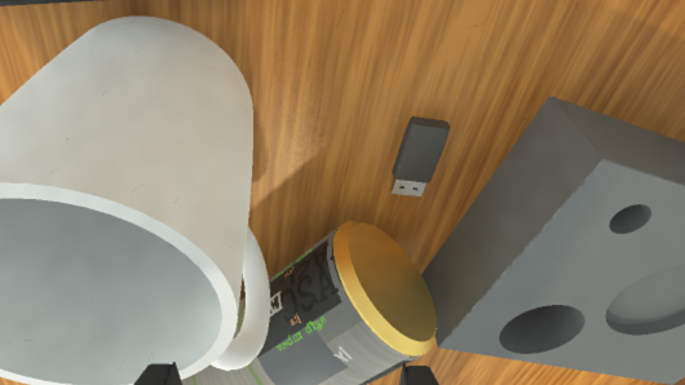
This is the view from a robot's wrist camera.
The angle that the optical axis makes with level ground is 50°.
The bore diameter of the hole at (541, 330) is 4.0 centimetres.
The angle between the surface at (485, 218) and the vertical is 0°.
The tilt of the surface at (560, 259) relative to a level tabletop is 0°.
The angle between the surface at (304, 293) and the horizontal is 73°.
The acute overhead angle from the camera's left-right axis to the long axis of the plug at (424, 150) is 79°.
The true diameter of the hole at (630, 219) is 1.5 centimetres.
